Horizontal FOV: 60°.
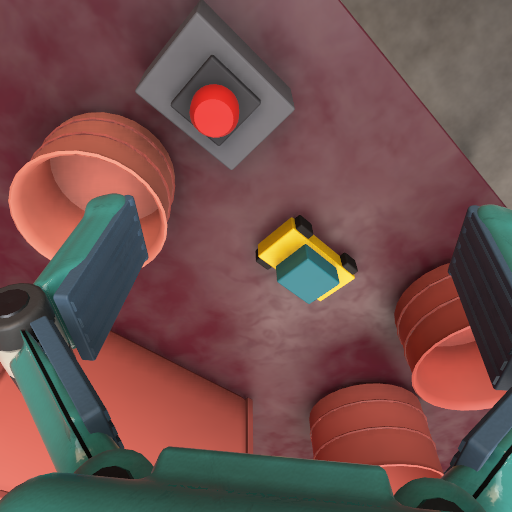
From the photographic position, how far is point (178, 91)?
0.336m

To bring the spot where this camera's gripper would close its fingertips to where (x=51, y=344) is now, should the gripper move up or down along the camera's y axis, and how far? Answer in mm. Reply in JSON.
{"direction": "down", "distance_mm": 25}

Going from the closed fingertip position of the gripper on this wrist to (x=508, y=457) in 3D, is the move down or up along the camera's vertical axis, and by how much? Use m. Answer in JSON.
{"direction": "down", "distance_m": 0.039}

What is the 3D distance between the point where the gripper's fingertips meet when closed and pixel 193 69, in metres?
0.237

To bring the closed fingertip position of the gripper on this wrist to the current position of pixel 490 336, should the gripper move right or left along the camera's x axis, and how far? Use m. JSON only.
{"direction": "right", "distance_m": 0.044}

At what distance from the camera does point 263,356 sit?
0.625 meters

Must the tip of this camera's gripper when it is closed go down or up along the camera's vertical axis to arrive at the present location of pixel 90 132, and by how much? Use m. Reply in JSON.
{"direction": "up", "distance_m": 0.090}

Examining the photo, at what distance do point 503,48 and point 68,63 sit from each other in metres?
1.088

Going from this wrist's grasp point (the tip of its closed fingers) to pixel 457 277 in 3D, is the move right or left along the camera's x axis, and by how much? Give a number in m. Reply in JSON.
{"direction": "right", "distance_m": 0.047}

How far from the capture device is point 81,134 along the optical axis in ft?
1.145

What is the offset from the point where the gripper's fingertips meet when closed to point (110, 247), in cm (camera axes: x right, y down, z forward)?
(-5.1, 0.5, -1.7)

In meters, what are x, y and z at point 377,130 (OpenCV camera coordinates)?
(0.112, -0.116, 0.407)

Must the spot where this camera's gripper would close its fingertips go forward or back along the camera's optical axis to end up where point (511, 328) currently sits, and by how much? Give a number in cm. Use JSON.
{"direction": "back", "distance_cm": 3.9}

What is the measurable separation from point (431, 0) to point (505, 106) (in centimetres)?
35.9

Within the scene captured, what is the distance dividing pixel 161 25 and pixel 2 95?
0.506 feet

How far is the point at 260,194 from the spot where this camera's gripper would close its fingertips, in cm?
31.9

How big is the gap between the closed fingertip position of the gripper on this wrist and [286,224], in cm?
33.2

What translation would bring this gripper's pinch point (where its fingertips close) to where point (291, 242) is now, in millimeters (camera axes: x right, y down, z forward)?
(26, -7, 327)

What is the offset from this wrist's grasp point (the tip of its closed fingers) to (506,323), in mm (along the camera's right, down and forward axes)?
(45, 23, -37)

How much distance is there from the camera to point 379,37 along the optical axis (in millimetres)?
1047
